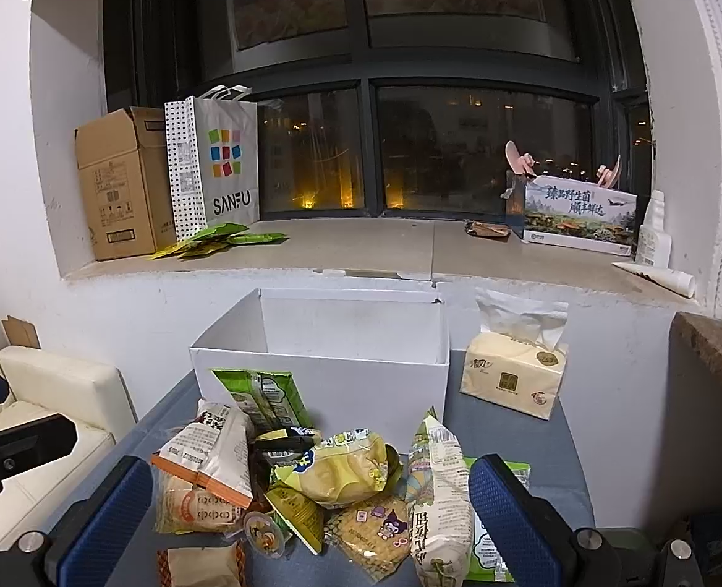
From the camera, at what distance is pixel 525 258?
27.33 inches

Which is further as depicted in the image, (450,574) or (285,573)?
(285,573)

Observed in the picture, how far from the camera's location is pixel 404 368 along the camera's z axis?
1.159 ft

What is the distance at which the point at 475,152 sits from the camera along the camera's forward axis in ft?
3.327

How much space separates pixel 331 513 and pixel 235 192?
95.4 cm

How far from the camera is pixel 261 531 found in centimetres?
26.7

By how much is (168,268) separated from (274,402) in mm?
517

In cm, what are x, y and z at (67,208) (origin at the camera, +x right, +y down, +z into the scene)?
(-75.6, -26.2, 76.7)

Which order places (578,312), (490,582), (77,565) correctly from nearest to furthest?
(77,565) < (490,582) < (578,312)

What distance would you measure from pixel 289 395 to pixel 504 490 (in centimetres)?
27.2

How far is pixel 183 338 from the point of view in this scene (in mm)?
732

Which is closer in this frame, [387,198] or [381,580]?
[381,580]

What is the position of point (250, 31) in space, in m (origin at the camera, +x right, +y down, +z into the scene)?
(-0.401, -1.121, 1.270)

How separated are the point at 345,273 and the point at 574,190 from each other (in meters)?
0.580

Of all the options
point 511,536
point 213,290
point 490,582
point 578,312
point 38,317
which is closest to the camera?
point 511,536

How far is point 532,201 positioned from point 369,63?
58.8 centimetres

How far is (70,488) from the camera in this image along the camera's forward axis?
596mm

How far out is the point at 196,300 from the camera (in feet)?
2.270

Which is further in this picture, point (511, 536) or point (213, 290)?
point (213, 290)

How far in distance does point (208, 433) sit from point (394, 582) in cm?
19.8

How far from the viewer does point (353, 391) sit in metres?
0.371

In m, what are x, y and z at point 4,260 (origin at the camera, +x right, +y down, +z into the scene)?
(-1.099, -0.163, 0.800)

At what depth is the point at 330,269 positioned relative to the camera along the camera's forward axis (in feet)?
2.068
